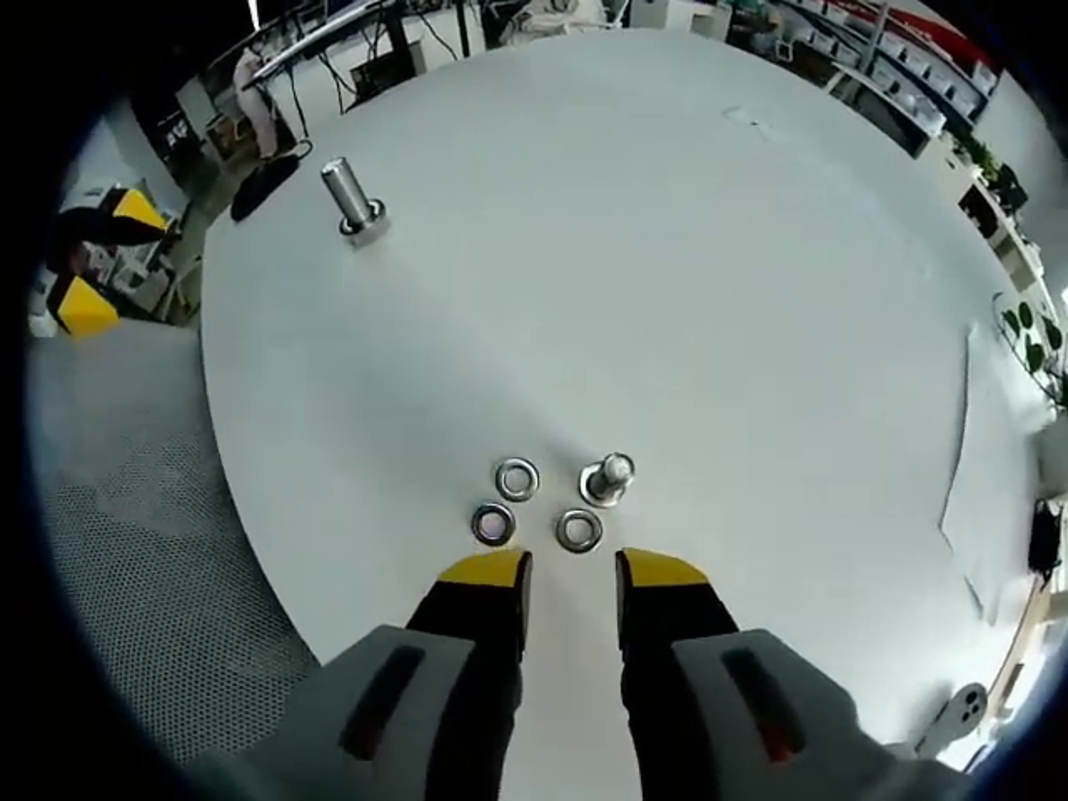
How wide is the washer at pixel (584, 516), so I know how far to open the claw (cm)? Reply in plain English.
Roughly 2.0 cm.
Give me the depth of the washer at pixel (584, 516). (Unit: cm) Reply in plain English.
Close to 14.4 cm.
